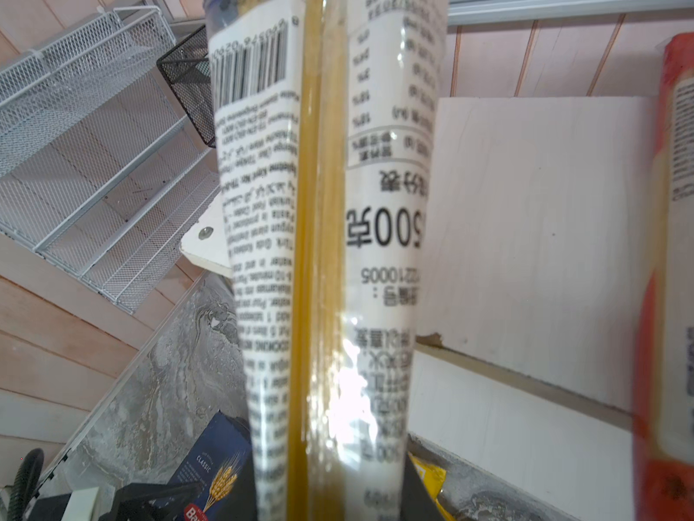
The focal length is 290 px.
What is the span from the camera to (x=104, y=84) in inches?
14.28

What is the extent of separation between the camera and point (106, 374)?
1.895 ft

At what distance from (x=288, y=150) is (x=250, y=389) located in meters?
0.049

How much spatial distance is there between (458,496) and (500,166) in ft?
1.256

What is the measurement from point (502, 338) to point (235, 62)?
0.142 metres

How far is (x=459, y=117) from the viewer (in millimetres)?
233

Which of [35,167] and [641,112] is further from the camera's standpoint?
[35,167]

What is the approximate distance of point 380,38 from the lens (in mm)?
58

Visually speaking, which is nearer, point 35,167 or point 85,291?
point 35,167

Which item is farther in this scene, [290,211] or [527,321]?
[527,321]

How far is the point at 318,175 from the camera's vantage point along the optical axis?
0.068 m

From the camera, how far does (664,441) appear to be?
100 millimetres

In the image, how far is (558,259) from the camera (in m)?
0.154

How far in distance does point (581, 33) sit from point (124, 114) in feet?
2.150

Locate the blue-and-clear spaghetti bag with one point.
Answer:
(329,226)

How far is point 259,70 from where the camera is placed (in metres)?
0.065

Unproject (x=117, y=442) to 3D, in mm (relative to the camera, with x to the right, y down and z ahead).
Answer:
(-407, 303, 483)

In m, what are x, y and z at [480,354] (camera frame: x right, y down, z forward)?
(0.058, 0.039, 0.136)
